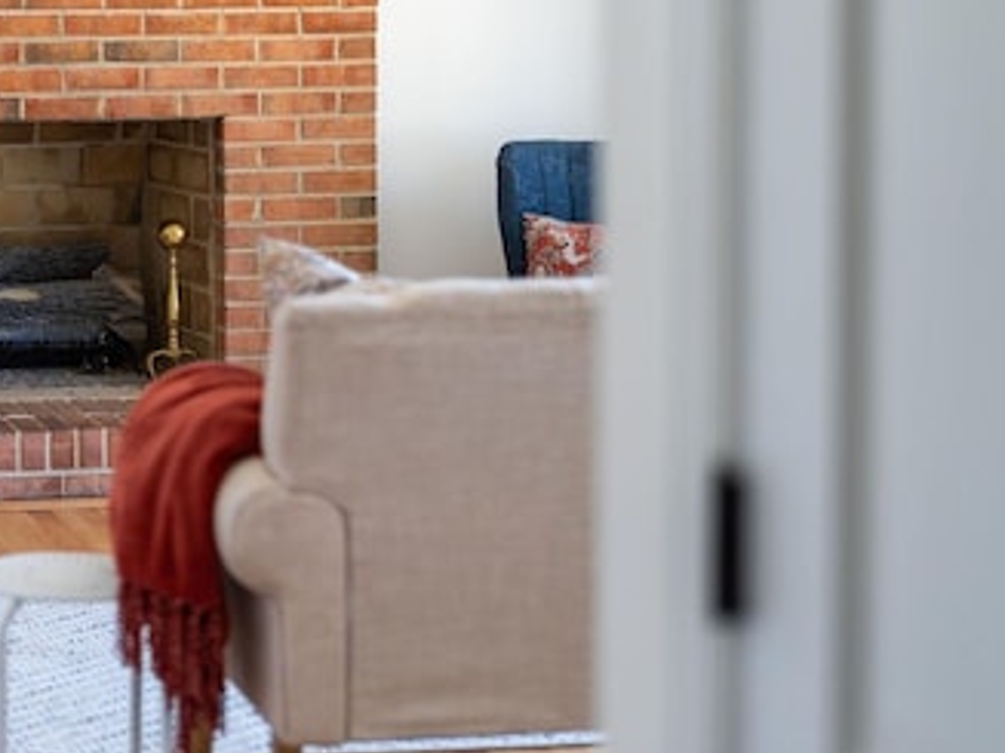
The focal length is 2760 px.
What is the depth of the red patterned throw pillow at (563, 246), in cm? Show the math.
Edge pixels: (524, 242), (602, 242)
True size ≈ 20.2 cm
Size in the image = 602 - 524 = 78 px
Distance = focal length · true size / size in the image = 2760 · 20.2 / 78 = 714.8 cm
